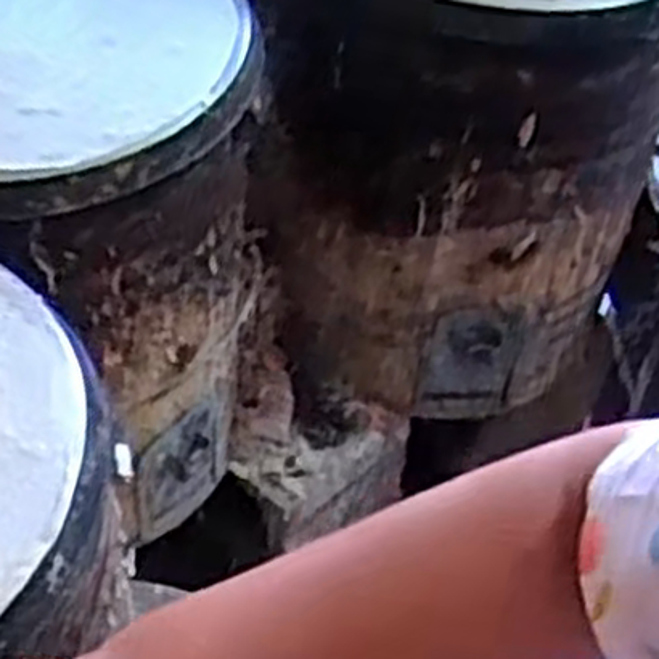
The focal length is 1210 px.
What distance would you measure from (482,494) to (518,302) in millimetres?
718

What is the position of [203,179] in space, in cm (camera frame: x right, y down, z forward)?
(-9.6, -11.3, 92.0)

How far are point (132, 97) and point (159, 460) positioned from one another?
361 mm

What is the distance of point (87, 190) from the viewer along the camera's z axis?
83.5 centimetres

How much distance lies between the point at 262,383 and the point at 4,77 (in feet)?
1.650

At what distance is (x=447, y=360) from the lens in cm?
124.5

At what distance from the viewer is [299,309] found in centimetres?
127.7

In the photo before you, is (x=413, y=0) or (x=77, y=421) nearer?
(x=77, y=421)

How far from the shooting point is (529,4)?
97.0cm

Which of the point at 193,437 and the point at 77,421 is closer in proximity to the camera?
the point at 77,421

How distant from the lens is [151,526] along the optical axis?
3.816 ft

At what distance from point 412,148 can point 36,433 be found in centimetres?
52.0

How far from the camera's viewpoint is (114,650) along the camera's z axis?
48.1 cm

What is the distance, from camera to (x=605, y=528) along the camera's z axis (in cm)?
44.1

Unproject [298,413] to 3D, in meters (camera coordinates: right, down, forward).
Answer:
(-0.033, 0.089, 1.266)

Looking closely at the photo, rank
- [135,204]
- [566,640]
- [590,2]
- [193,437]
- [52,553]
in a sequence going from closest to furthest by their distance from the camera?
[566,640], [52,553], [135,204], [590,2], [193,437]

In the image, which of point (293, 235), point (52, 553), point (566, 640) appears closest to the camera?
point (566, 640)

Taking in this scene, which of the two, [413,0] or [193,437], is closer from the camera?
[413,0]

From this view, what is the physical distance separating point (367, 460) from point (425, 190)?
0.327 m

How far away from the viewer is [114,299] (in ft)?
3.049

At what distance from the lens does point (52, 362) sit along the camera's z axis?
0.692m

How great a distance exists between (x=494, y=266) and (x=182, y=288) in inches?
12.75

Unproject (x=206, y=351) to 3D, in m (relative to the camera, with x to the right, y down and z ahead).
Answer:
(-0.109, 0.019, 1.065)
